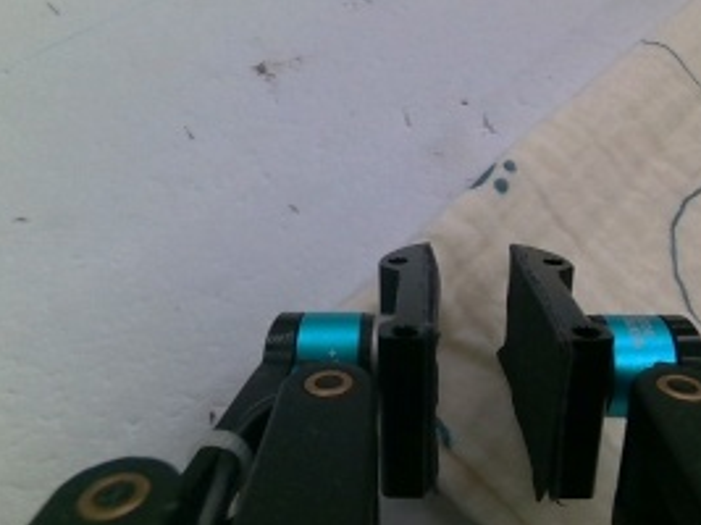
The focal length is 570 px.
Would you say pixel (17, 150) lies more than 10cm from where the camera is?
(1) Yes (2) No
1
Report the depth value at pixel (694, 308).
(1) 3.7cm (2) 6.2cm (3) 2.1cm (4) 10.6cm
4
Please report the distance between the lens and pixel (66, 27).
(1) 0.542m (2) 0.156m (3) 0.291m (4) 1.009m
2
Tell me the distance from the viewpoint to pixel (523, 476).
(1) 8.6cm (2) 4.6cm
1
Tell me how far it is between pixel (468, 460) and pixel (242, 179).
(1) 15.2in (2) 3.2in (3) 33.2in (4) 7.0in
2
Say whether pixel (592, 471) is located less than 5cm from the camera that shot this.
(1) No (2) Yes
1
